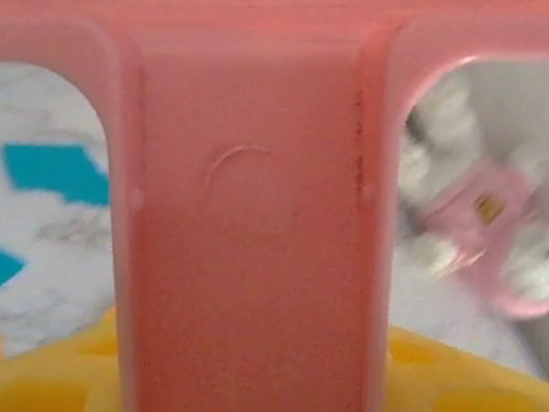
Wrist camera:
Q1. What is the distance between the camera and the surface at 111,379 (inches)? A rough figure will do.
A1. around 3 in

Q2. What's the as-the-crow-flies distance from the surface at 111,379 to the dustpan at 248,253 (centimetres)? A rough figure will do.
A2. around 3 cm

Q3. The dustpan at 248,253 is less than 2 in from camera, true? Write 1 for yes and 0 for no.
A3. 0

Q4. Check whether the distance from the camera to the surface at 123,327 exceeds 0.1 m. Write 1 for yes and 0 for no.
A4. 0

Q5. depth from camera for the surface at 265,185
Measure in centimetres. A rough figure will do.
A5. around 6 cm

